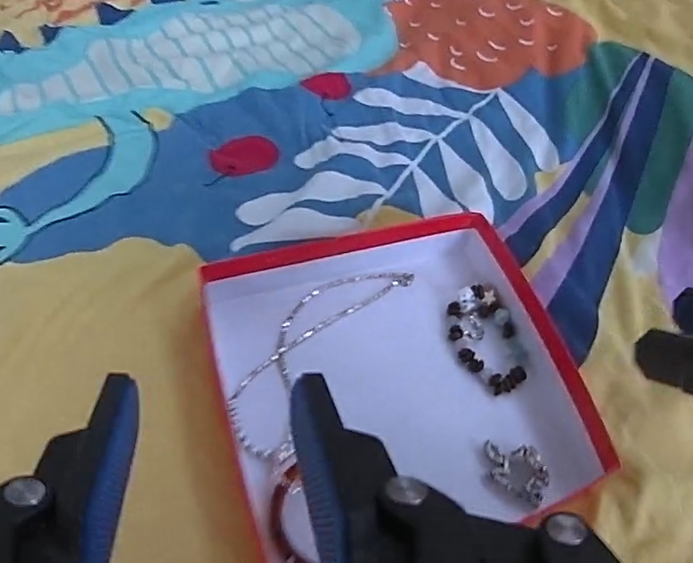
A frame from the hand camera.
The spot at (x=234, y=342): more than 60 cm from the lens or not?
Answer: Nope
From this vantage point, how far off is the spot at (x=594, y=292)?
Answer: 39.0 cm
The spot at (x=659, y=48): more than 100 cm from the lens or not?
Answer: Nope
Would you say the spot at (x=346, y=277) or the spot at (x=437, y=409) is farther from the camera?
Answer: The spot at (x=346, y=277)
Between the spot at (x=292, y=183) and the spot at (x=266, y=438), which is nearer the lens?
Answer: The spot at (x=266, y=438)
The spot at (x=266, y=438) to the spot at (x=594, y=292), how far?
Answer: 26.3 cm
